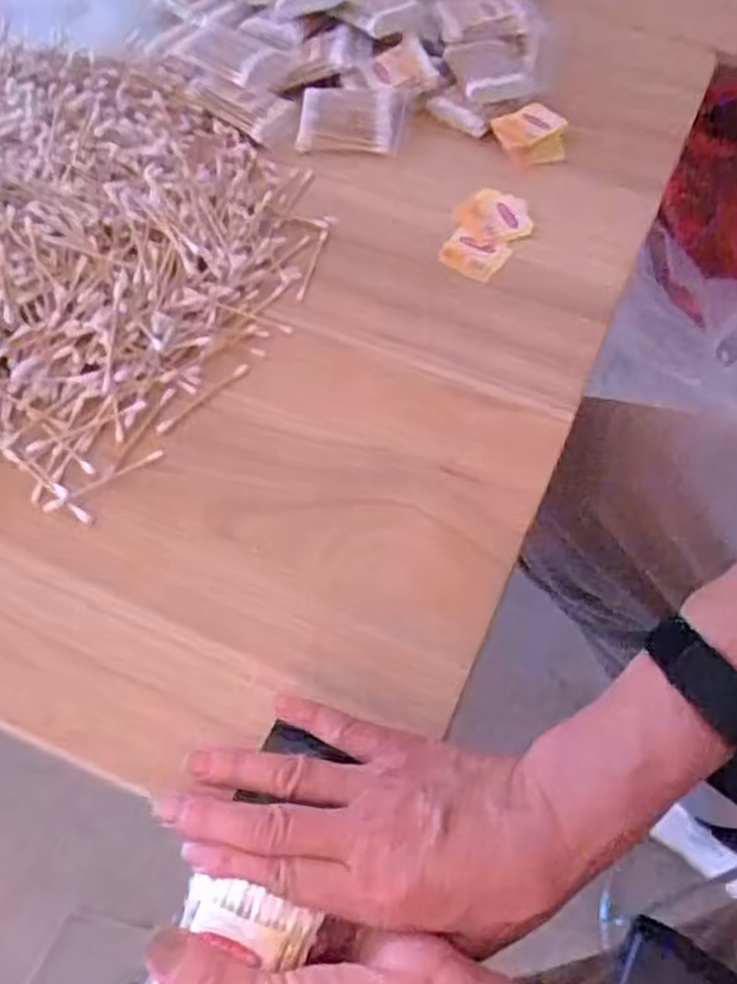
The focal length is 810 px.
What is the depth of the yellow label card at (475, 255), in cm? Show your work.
Edges: (442, 244), (504, 266)
Real size ~ 4.8 cm
Size in the image = sqrt((504 - 442)**2 + (266 - 244)**2) = 66 px
Depth = focal length * real size / size in the image = 810 * 4.8 / 66 = 58.9 cm
